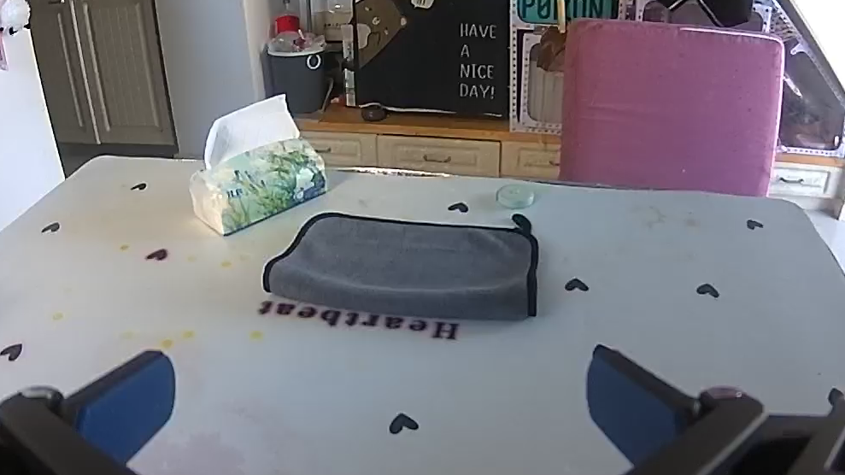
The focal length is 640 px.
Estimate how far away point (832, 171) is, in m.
2.055
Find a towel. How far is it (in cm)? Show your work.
Location: (412, 266)
Edge pixels: (264, 267), (537, 268)
Span in pixels = √((537 - 264)² + (268 - 267)²) = 273 px
True span ≈ 29.7 cm
Distance = focal length · true span / span in pixels = 640 · 29.7 / 273 = 69.6 cm
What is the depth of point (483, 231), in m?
0.779
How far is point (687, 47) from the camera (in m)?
1.801
